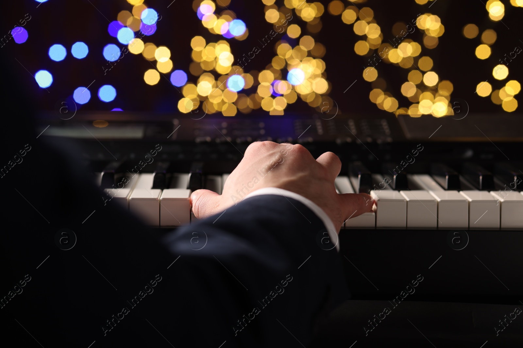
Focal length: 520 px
A gripper closing on the white piano key at (176,202) needs an opening of about 0.02 metres.
The scene depth at the white piano key at (176,202) is 0.38 metres.
